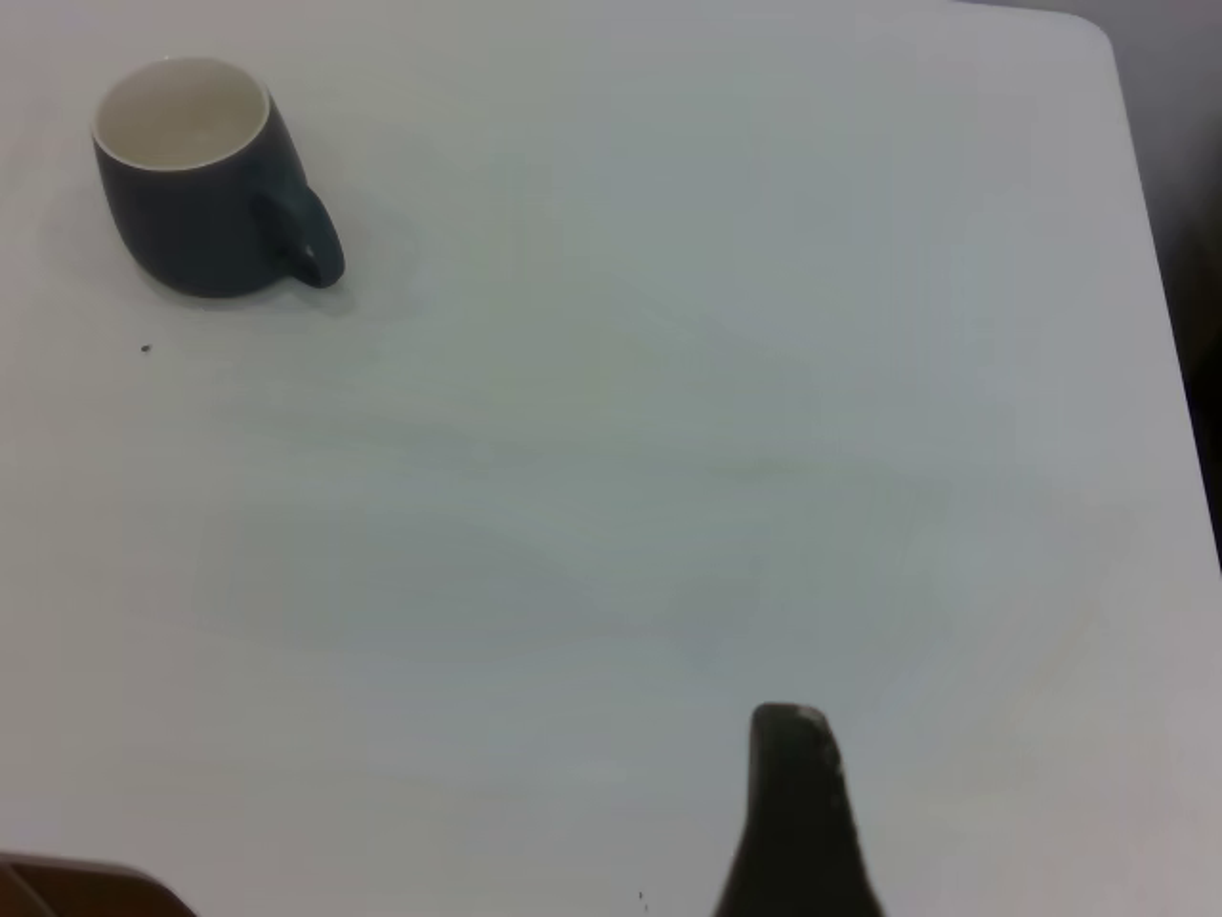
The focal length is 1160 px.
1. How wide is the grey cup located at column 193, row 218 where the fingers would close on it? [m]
0.094 metres
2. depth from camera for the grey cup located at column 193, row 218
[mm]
541 millimetres.
